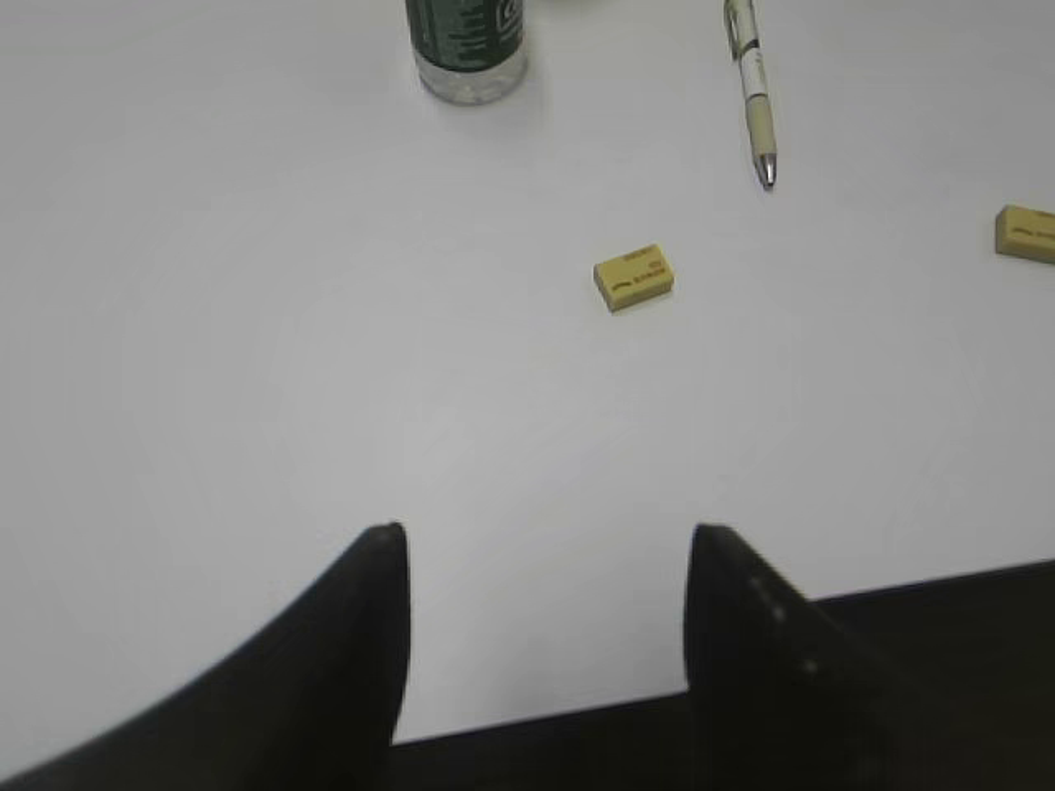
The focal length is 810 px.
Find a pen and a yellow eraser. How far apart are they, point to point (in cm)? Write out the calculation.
Pen: pixel (760, 127), depth ≈ 41.3 cm
Yellow eraser: pixel (638, 276), depth ≈ 37.1 cm
Difference across the image ≈ 10.4 cm
Depth difference = 41.3 - 37.1 = 4.2 cm
Distance = sqrt(difference across the image^2 + depth difference^2) = sqrt(10.4^2 + 4.2^2) = 11.2 cm
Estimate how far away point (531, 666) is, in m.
0.307
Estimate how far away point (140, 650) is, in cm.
30.9
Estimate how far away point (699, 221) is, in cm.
39.8
